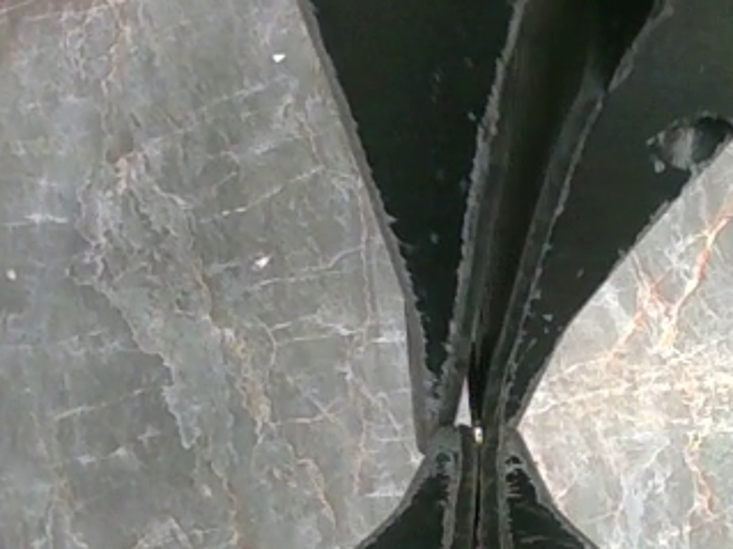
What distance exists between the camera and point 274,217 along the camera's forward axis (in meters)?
0.323

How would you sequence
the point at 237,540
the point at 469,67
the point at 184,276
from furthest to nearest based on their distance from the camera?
the point at 184,276 → the point at 237,540 → the point at 469,67

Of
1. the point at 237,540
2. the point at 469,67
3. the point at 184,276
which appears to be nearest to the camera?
the point at 469,67

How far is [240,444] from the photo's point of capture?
0.300m

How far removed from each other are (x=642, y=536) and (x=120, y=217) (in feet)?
0.619

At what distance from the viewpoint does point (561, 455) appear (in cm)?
29.6

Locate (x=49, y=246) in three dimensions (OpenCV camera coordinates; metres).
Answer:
(-0.096, -0.008, 0.321)

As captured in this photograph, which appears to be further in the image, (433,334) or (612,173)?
(433,334)

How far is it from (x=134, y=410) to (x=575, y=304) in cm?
20.4

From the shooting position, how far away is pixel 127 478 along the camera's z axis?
11.70 inches

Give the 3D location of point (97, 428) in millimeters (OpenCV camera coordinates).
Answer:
(-78, 46, 302)

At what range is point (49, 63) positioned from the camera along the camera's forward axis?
0.342 metres

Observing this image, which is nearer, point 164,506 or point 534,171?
point 534,171

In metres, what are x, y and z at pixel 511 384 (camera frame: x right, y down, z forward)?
(0.021, 0.016, 0.140)

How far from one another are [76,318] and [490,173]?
22.8cm

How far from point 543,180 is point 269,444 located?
20.9 centimetres

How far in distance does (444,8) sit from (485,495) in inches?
2.26

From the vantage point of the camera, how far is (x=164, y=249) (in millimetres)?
320

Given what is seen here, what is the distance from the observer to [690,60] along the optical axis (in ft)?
0.276

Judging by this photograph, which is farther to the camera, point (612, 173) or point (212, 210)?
point (212, 210)

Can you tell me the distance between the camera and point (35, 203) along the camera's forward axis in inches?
12.81

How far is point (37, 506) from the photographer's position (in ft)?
0.969

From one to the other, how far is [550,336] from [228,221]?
0.202 meters
